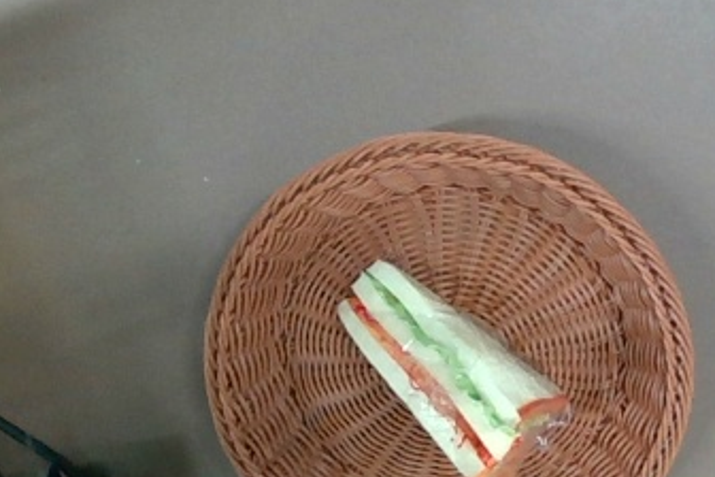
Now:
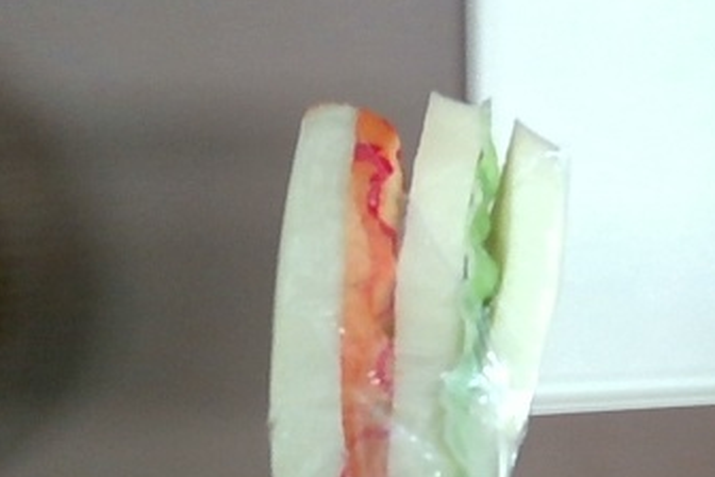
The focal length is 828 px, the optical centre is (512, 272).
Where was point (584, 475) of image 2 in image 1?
out of view
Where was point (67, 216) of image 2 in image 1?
[700, 256]
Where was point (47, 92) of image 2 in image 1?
[674, 160]
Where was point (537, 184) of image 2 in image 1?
out of view
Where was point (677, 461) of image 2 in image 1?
out of view
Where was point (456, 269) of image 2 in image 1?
out of view
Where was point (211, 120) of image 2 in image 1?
out of view
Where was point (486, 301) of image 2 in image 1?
out of view
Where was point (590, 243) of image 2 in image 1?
out of view
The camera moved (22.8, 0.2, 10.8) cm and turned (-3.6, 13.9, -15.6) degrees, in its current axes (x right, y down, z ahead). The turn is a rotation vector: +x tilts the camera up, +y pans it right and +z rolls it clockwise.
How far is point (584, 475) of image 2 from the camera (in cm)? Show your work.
Match in image 1: out of view, so can't triangulate
Depth ≈ 52.4 cm
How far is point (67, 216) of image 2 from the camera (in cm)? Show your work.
Match in image 1: (700, 256)
Lens distortion: small
Without the rotation = (700, 256) rotated by (3.6, -13.9, 15.6) degrees = (503, 228)
Shift in x = 503 − 67 = 436 px
Pixels from centre = 503 − 512 = -9 px
Depth = (focal length × move right − pixels from centre × move ahead) / shift = (828 × 22.8 − (-9) × 10.8) / 436 = (18878.4 − (-97.2)) / 436 = 18975.6 / 436 = 43.5 cm
